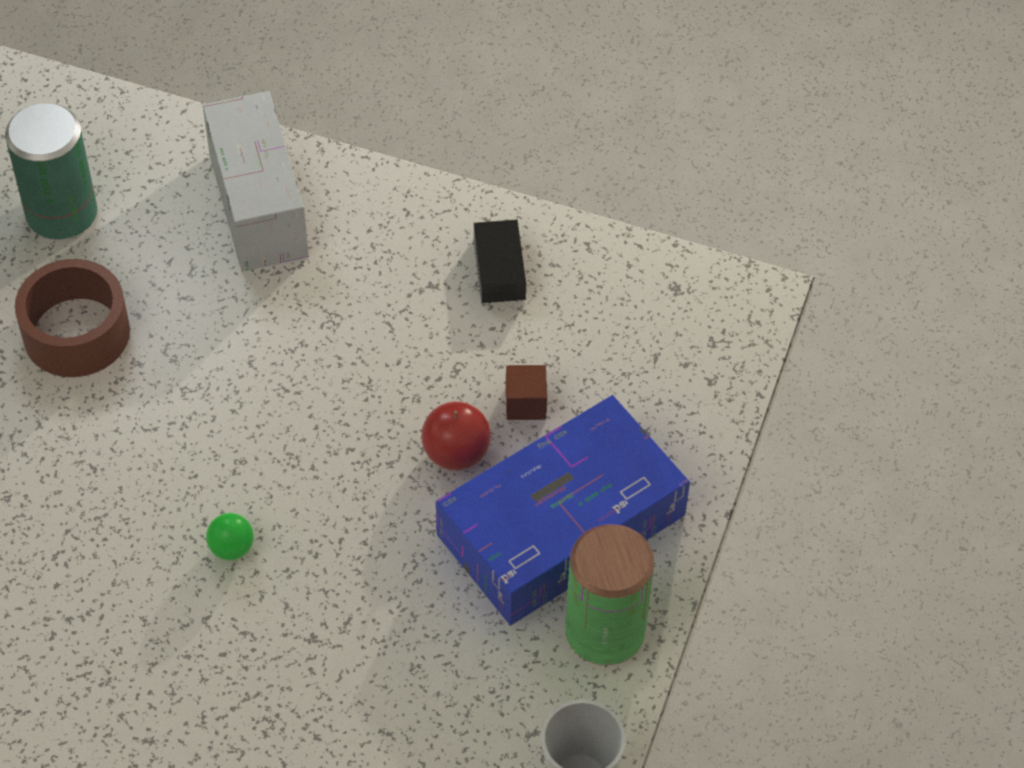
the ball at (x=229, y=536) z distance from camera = 1.9m
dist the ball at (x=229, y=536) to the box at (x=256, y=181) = 0.3m
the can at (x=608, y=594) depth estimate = 1.8m
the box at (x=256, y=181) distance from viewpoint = 2.1m
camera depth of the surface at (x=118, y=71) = 3.3m
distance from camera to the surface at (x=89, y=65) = 3.3m
